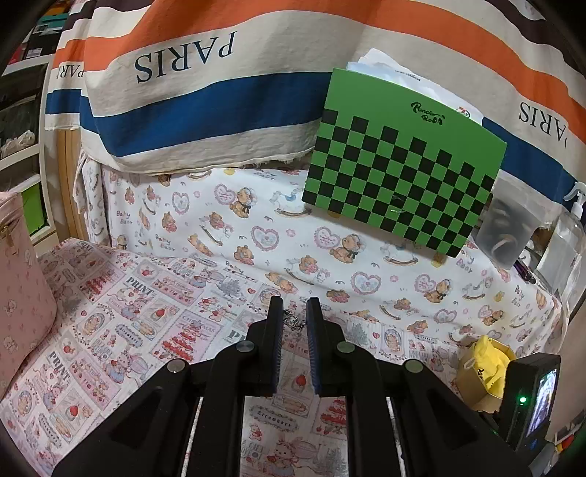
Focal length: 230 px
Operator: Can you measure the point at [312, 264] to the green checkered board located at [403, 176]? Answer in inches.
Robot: Best guess: 5.7 in.
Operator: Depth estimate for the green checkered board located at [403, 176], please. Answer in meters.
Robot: Estimated at 0.172 m.
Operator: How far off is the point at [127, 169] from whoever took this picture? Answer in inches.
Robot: About 10.1 in from the camera.
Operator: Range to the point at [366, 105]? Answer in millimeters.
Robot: 152 mm or so.
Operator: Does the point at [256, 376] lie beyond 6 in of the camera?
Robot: No.
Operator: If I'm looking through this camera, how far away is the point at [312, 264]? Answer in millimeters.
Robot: Close to 267 mm.
